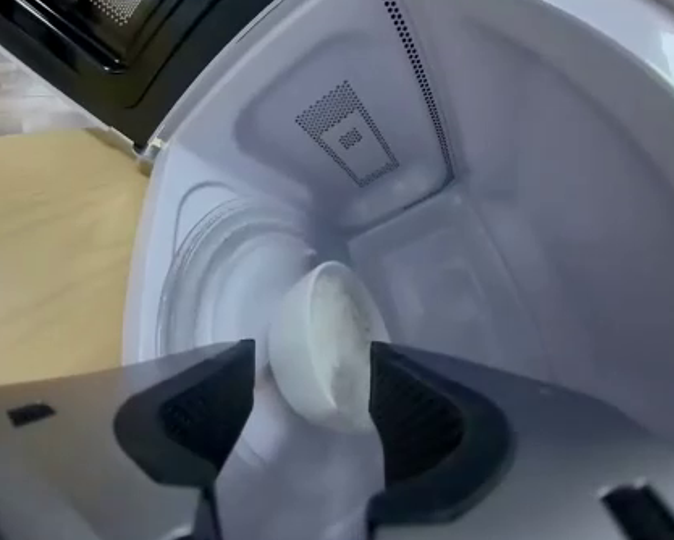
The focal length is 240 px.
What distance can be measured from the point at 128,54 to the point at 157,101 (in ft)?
0.13

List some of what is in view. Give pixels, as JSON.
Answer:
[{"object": "white microwave", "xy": [550, 183]}, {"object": "glass turntable", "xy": [194, 270]}, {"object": "small white bowl", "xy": [325, 324]}]

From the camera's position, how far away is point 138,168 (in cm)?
14.8

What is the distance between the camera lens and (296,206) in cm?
24.7

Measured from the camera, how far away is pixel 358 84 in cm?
15.6

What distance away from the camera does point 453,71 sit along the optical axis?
5.29 inches

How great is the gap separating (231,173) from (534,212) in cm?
25.8

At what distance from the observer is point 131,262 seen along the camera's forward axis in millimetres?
121

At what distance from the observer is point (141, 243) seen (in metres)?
0.12

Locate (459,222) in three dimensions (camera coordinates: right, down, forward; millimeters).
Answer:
(151, -54, 281)

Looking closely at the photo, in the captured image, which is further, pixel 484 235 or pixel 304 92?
pixel 484 235

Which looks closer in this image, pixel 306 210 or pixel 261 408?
pixel 261 408

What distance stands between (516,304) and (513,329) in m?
0.03

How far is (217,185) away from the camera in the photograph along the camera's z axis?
16.6cm

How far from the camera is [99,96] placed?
0.314 ft

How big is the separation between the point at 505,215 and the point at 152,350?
0.978 ft

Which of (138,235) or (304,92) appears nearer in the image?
(138,235)

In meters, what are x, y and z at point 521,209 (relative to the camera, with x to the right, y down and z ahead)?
(0.169, -0.049, 0.193)
